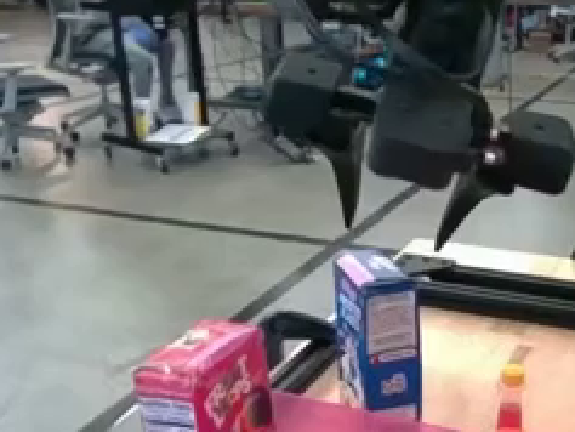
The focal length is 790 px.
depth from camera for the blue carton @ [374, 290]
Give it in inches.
Estimated at 21in.
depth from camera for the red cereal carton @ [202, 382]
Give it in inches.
Estimated at 16in.
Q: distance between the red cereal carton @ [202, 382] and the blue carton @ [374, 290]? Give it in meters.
That's roughly 0.15m.
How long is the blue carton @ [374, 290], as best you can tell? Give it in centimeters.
I make the blue carton @ [374, 290] about 11cm.
